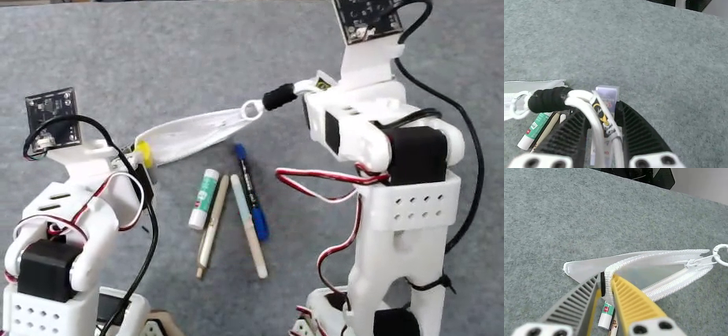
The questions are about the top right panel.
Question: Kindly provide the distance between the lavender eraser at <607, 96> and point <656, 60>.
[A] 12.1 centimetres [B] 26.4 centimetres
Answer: B

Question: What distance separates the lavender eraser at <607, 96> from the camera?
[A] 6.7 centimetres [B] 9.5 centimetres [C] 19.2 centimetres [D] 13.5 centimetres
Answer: D

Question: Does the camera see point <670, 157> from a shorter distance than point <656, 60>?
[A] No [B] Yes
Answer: B

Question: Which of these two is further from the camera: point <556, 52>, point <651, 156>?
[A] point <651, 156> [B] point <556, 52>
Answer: B

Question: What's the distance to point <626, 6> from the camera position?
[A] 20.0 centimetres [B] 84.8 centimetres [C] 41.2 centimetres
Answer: C

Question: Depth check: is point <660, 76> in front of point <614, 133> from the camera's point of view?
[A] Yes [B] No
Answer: B

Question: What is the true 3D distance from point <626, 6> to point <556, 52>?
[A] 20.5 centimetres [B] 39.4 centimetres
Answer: A

